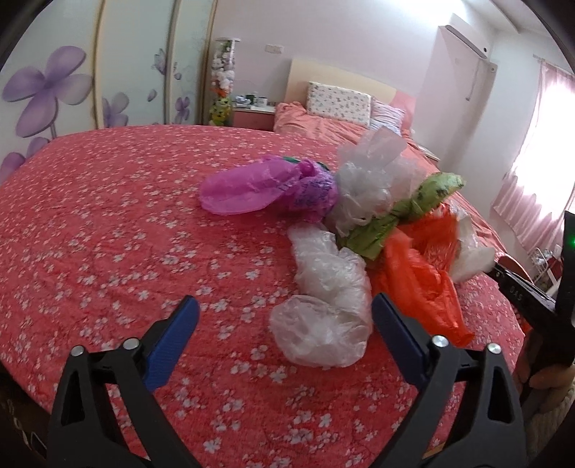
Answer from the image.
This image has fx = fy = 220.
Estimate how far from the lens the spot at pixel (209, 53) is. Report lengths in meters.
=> 1.575 m, roughly.
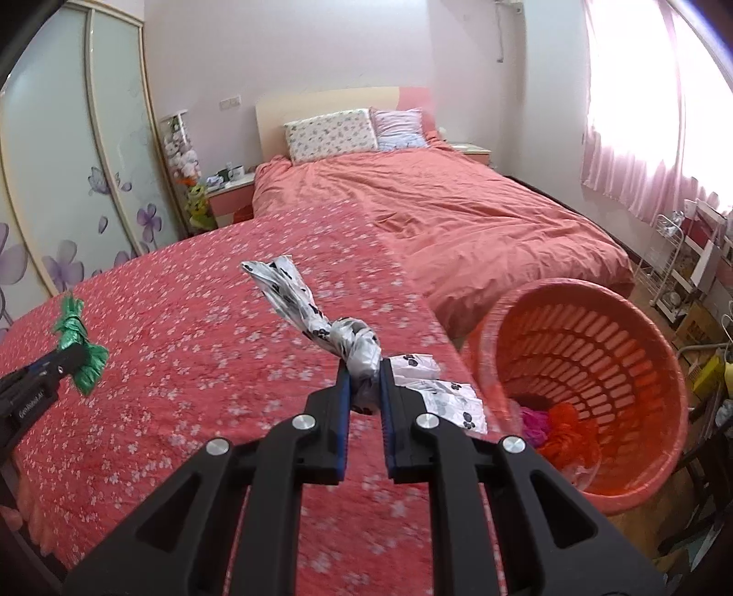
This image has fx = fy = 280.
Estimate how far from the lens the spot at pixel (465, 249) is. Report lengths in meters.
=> 0.756 m, roughly.
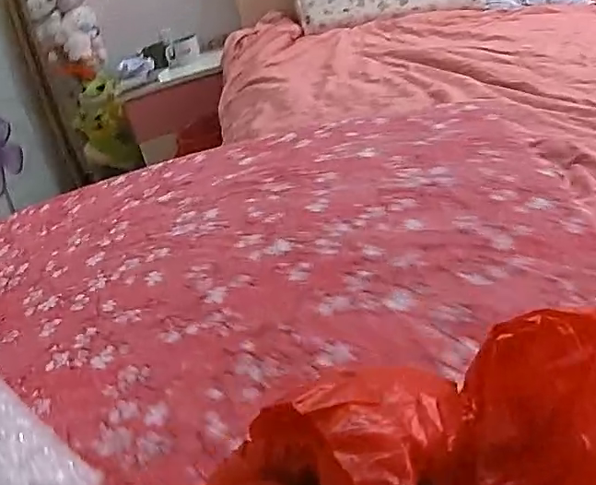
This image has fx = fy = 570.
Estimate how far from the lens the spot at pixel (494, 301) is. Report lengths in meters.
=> 0.210 m, roughly.
